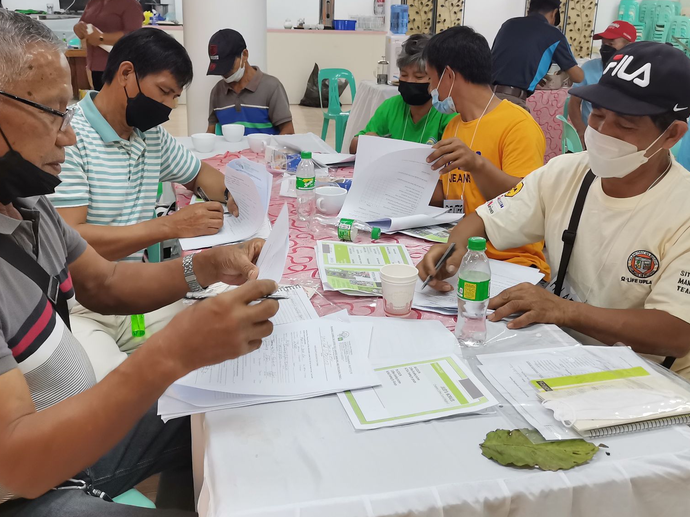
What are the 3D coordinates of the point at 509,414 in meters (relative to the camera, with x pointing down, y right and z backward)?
(0.26, 0.28, -1.03)

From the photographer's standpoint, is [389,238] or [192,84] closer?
[389,238]

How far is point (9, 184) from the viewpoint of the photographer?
99 centimetres

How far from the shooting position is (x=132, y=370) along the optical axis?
36.1 inches

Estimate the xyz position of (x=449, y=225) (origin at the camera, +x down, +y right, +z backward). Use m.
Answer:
(-0.11, 0.35, -2.01)

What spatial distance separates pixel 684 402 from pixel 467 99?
158 centimetres

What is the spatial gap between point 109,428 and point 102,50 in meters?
5.79

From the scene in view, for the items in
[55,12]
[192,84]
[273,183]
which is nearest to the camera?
[273,183]

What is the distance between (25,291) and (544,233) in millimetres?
1398

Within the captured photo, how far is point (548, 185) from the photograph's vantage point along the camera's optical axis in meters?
1.75

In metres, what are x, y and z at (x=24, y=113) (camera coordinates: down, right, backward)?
(-0.24, -0.53, -0.97)

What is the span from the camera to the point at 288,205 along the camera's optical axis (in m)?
2.21

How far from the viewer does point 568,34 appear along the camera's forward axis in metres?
11.7

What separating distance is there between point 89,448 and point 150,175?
1417mm

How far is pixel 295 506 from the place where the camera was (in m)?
0.82

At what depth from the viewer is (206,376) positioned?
3.57 feet

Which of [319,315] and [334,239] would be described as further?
[334,239]

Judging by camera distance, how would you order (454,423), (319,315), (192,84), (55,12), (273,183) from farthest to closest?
(55,12), (192,84), (273,183), (319,315), (454,423)

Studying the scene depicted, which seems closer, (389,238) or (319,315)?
(319,315)

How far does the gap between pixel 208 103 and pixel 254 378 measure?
3692 millimetres

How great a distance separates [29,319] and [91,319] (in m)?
0.84

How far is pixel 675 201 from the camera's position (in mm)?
1452

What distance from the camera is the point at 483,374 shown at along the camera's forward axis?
1143mm
